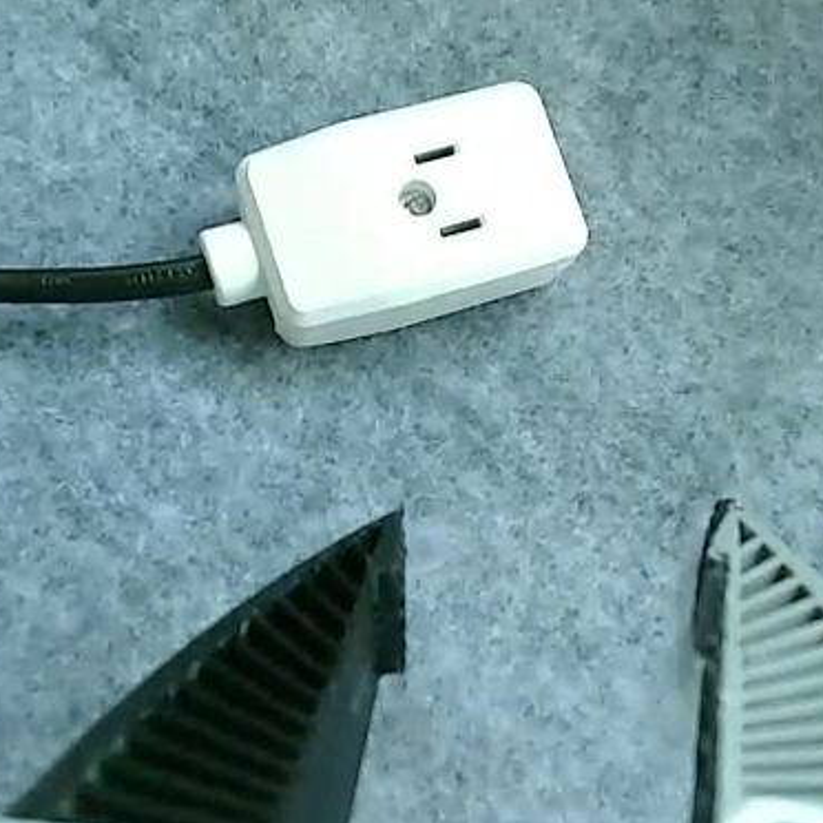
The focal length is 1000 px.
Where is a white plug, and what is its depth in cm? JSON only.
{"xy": [390, 220], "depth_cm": 15.0}
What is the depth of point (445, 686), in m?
0.16
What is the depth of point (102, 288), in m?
0.15
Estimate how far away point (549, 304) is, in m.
0.17
